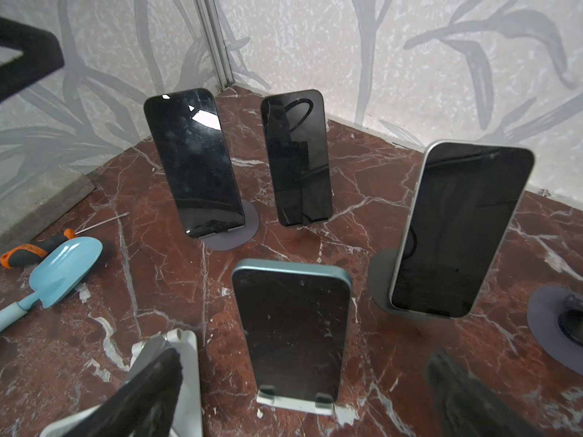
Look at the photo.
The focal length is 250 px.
The black phone at (194, 162) to point (427, 413), how far? I need it in centimeters. Round it. Number only.
=> 32
Which sits closer to the camera, point (427, 413) or point (428, 169), in this frame?
=> point (428, 169)
Which object, point (460, 131) or point (546, 274), has more distance to the camera?
=> point (460, 131)
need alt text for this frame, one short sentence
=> Several phones propped upright on stands on a reddish-brown marbled surface, with leaf-patterned walls behind.
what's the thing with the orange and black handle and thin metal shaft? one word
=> Screwdriver
Is the teal-edged phone at (292, 329) farther from the camera than the black phone at (194, 162), or is it the other way around?
=> black phone
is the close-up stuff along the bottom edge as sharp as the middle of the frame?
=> No, the dark shapes along the bottom edge are blurry while the middle is fairly sharp.
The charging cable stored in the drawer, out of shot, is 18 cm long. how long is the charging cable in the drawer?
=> 18 cm
